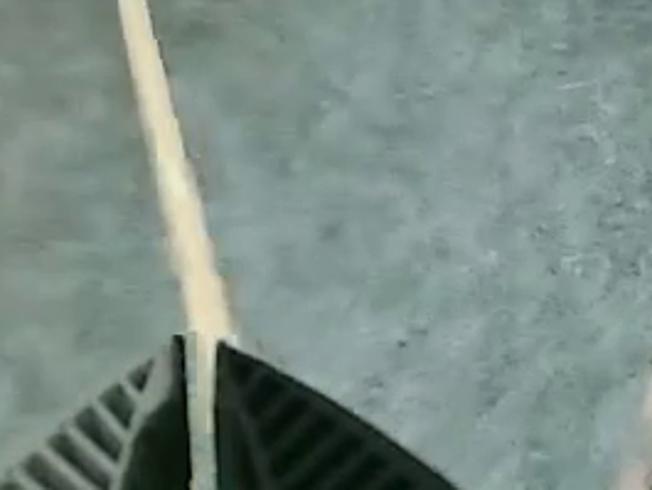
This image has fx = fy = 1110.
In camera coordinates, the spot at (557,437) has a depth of 25.7 cm.
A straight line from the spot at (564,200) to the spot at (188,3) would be 9.4 cm long.
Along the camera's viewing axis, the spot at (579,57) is 24.3 cm out.
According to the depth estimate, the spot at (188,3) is 23.8 cm from the camera.
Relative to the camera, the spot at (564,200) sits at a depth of 24.8 cm.
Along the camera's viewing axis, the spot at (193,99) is 24.2 cm out.
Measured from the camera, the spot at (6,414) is 25.6 cm away.
